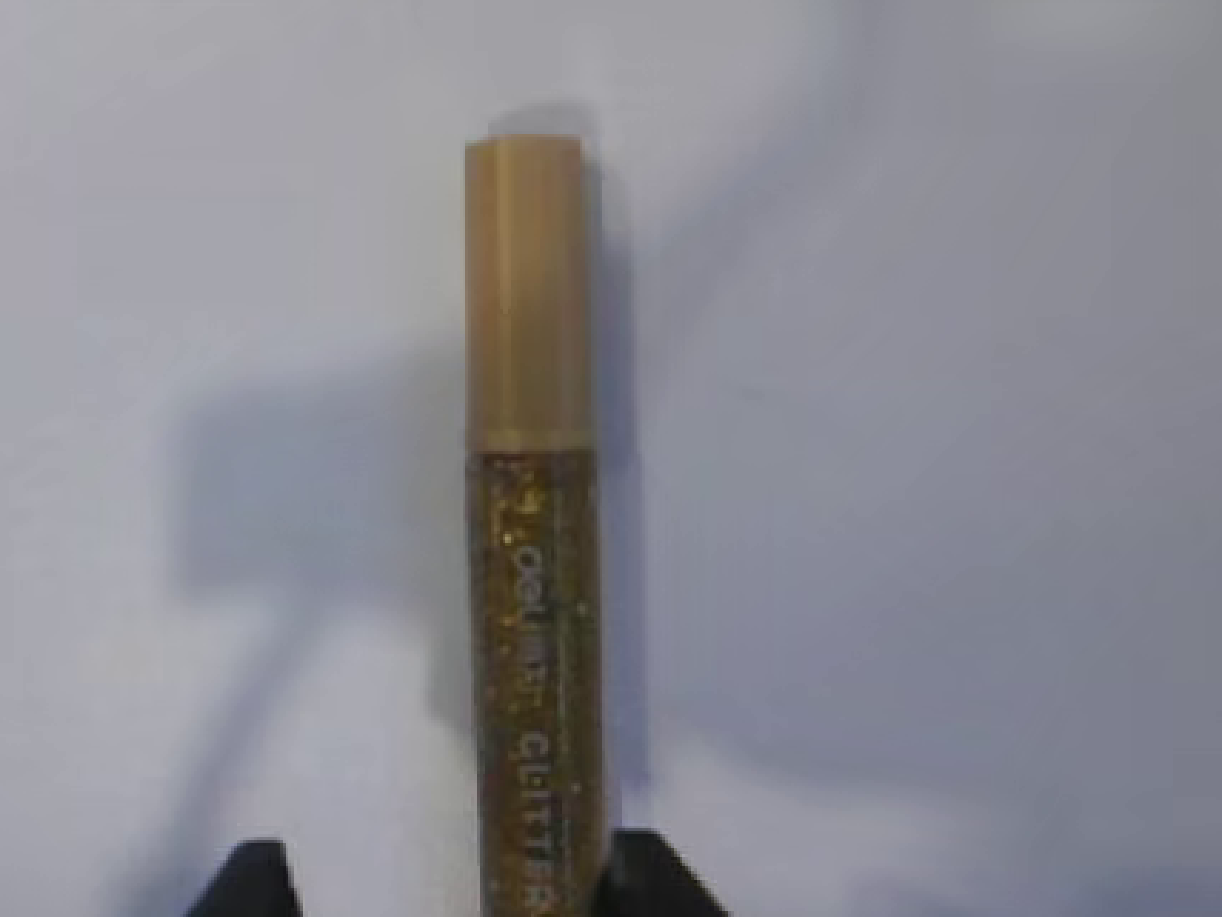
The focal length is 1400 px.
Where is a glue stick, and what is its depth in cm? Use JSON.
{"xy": [526, 778], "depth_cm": 15.6}
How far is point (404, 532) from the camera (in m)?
0.17
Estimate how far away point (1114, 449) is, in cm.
16.0
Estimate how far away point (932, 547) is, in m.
0.16
